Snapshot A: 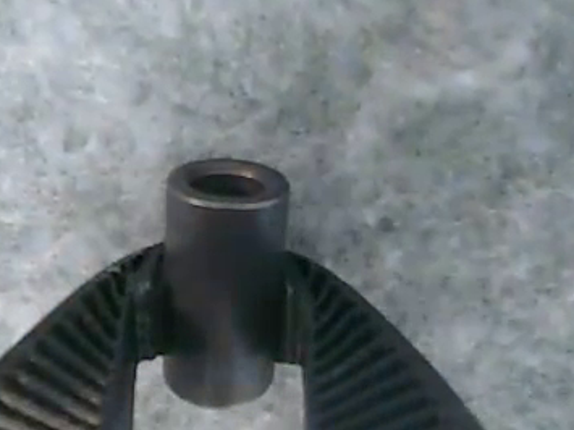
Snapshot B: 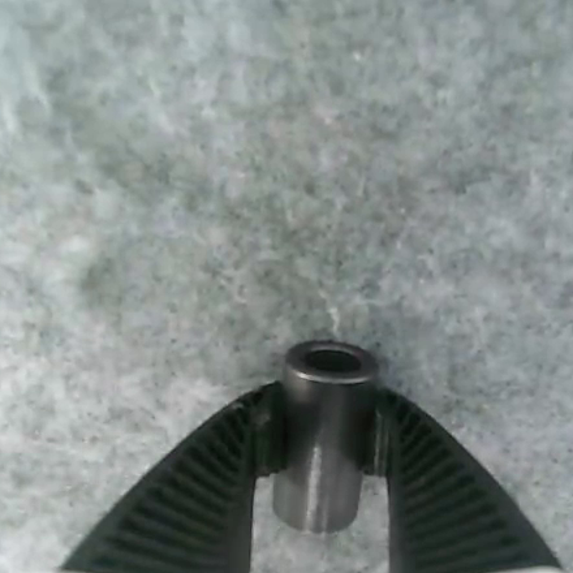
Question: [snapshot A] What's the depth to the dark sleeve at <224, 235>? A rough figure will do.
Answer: Approximately 106 mm.

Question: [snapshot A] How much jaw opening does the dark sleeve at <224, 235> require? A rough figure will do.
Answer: I'd say 18 mm.

